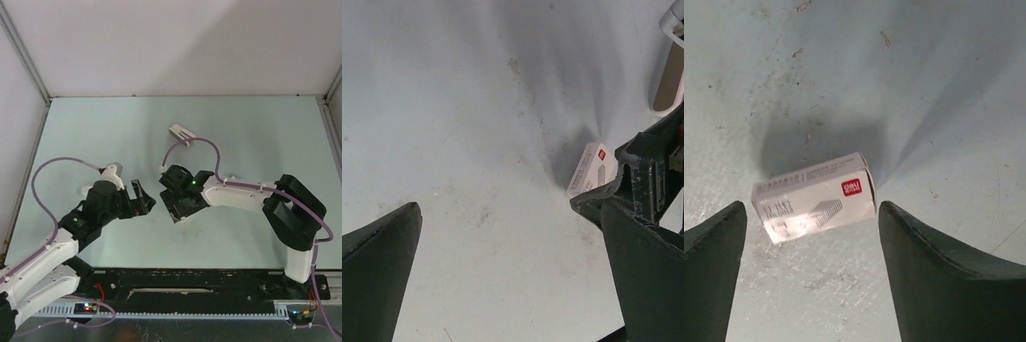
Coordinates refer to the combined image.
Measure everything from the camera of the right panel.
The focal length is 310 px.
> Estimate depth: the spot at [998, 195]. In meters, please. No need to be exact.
About 0.17m from the camera.
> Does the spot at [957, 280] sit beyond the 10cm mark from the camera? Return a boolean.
false
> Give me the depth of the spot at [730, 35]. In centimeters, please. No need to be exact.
Its depth is about 12cm.
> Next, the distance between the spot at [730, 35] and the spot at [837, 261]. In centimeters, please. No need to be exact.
They're about 14cm apart.
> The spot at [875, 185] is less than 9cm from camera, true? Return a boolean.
false
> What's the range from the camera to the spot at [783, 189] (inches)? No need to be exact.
The spot at [783, 189] sits about 6in away.
